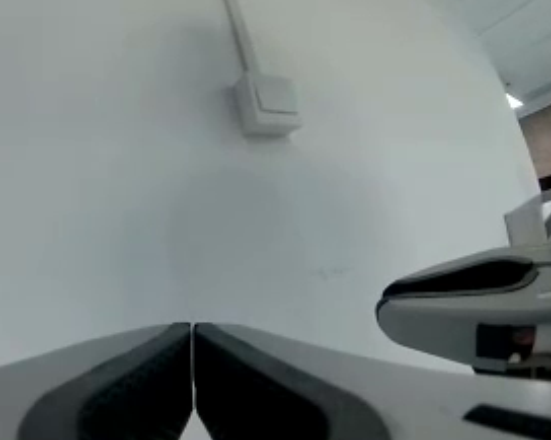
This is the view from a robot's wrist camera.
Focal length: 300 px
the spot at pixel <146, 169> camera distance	13.4 in
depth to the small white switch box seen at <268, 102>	16.3 in
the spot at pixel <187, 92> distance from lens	15.3 in
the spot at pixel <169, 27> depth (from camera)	15.2 in
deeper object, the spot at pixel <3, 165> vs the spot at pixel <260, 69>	the spot at pixel <260, 69>
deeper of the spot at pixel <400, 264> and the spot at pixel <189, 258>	the spot at pixel <400, 264>
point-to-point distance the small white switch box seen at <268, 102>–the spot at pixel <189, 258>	9.4 in
